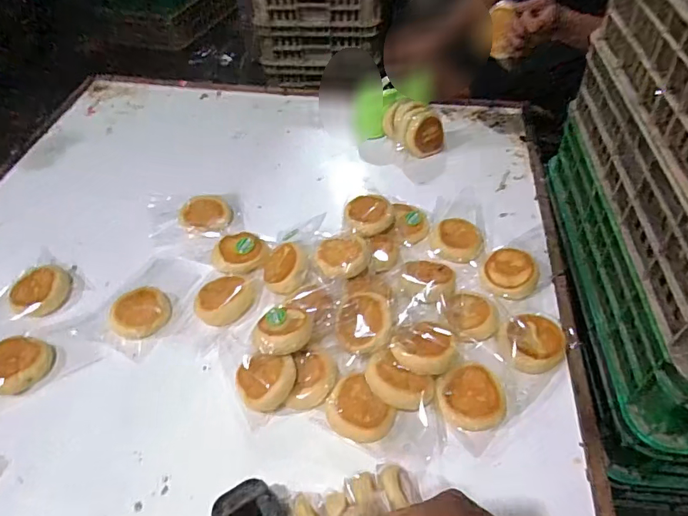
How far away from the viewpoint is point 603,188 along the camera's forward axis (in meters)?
0.714

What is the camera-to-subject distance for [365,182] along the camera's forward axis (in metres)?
1.021

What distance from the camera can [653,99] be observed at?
0.596 m

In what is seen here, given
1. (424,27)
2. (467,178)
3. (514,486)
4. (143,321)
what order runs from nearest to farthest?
(514,486), (143,321), (467,178), (424,27)

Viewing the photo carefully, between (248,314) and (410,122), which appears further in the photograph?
(410,122)

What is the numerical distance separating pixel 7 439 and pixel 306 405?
1.442 ft

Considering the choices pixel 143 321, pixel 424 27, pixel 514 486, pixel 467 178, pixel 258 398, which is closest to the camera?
pixel 514 486

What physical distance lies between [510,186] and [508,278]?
267 mm

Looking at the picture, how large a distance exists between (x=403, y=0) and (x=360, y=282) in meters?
0.950

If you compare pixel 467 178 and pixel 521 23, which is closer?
pixel 521 23

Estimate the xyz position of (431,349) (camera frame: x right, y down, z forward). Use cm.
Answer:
(12.9, 13.6, 69.6)

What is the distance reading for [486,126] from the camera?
1132mm

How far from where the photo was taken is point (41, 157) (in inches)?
42.72

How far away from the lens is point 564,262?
823mm

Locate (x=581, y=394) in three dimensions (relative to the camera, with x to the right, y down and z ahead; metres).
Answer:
(0.345, 0.198, 0.687)

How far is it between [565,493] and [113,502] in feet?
1.921

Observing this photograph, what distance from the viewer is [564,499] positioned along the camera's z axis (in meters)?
0.587

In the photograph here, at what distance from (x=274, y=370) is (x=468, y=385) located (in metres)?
0.279

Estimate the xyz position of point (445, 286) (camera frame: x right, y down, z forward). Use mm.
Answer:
(168, 47, 781)

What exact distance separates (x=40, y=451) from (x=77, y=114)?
870 mm

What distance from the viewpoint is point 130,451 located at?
664 millimetres

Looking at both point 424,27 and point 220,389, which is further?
point 424,27

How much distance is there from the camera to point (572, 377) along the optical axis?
70.4 cm
